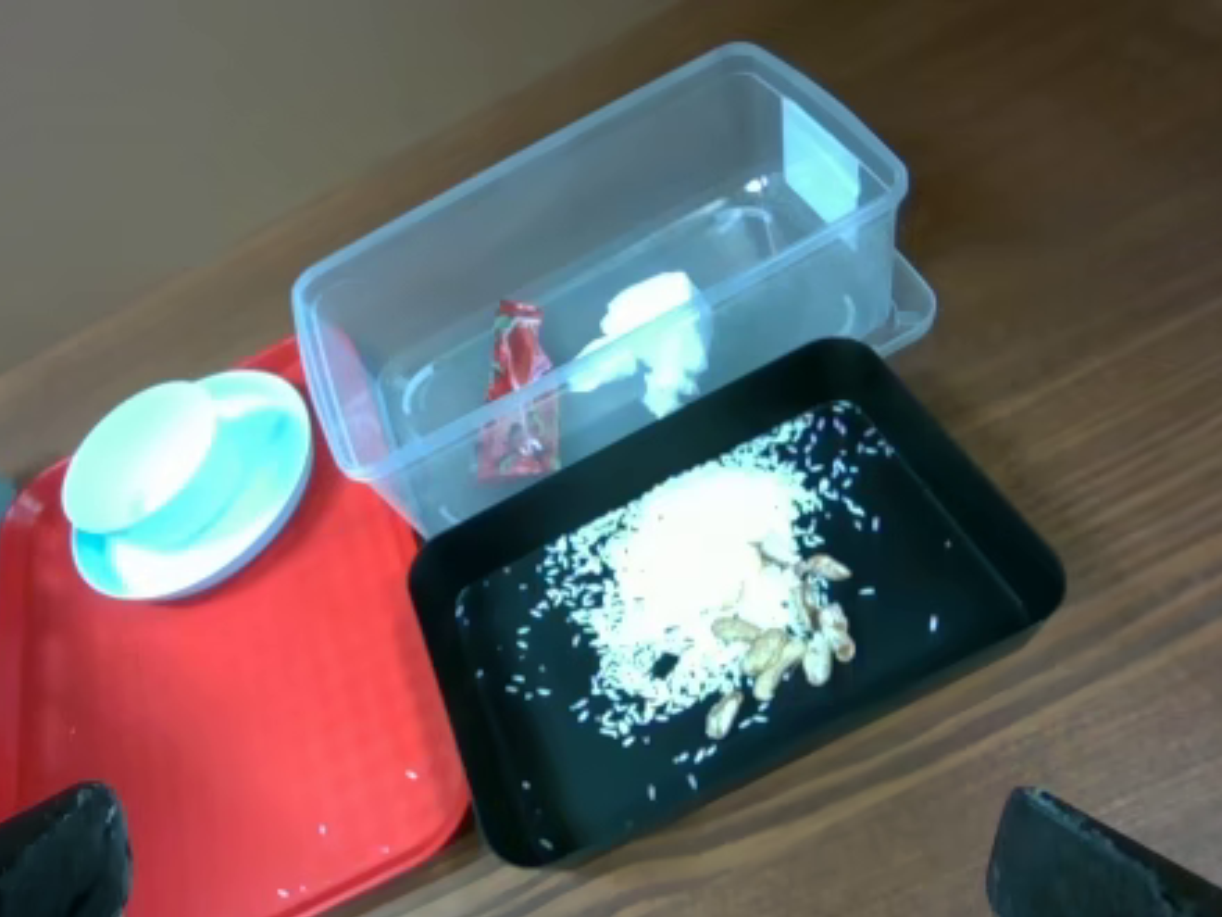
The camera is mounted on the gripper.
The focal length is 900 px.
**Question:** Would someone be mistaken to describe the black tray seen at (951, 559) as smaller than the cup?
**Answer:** Yes.

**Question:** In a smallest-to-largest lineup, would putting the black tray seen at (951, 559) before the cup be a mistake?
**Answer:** Yes.

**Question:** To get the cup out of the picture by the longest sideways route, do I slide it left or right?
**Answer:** Right.

